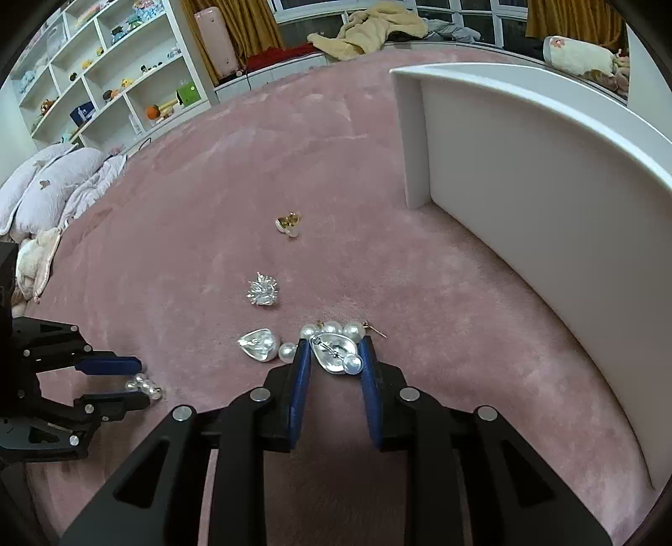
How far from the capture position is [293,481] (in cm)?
8.8

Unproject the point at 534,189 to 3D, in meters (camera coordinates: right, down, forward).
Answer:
(0.083, -0.038, 0.080)

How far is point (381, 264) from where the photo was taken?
14.8cm

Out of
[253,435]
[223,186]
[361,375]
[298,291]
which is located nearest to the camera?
[253,435]

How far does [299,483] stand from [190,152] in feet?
1.513

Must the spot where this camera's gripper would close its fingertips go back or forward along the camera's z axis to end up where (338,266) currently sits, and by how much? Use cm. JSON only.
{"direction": "forward", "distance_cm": 2.5}

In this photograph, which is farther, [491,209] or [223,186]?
[223,186]

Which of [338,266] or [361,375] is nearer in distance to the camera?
[361,375]

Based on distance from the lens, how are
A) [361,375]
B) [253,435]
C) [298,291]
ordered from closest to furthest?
[253,435] → [361,375] → [298,291]

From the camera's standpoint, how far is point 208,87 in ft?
3.201

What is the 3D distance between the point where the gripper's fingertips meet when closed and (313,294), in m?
0.036

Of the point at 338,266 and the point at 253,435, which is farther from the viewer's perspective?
the point at 338,266

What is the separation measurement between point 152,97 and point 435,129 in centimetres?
148.8

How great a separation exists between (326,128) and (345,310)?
0.231 m

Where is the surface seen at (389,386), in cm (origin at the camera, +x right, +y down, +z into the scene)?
(1.9, 3.9, 8.6)

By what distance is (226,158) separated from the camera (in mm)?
281

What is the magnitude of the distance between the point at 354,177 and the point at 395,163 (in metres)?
0.041

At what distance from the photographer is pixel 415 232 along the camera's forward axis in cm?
15.7

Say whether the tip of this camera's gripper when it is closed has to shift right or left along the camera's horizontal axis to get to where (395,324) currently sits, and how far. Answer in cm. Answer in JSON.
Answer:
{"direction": "right", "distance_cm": 2.8}

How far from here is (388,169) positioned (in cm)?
20.0

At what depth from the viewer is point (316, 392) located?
0.372 ft

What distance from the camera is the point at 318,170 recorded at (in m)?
0.216

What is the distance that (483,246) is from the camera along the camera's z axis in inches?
5.55

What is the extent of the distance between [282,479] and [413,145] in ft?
0.641

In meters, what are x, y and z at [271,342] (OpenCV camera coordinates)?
(-0.036, 0.035, 0.134)

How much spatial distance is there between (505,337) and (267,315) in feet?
0.430

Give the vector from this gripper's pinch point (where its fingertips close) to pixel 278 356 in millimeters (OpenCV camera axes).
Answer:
(-32, 5, 2)
